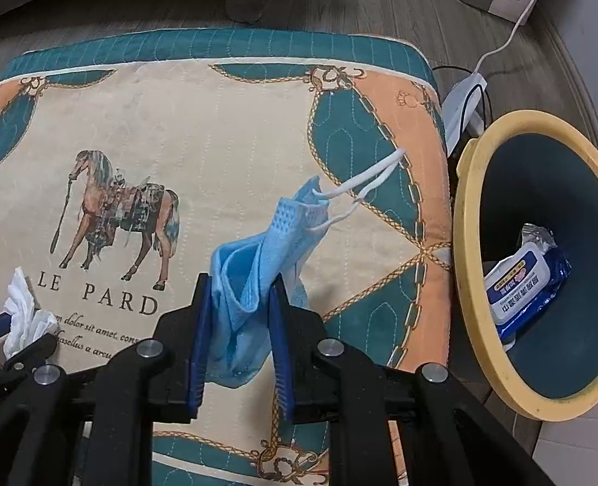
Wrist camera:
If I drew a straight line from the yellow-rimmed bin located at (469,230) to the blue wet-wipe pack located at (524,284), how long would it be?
Around 0.22 m.
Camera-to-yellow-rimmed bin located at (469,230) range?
Depth: 0.20 m.
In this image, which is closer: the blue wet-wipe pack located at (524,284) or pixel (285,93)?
It looks like pixel (285,93) is nearer.
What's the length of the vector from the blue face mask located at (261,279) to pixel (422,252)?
It's about 0.15 m.
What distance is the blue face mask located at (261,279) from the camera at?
It's roughly 0.11 m from the lens.
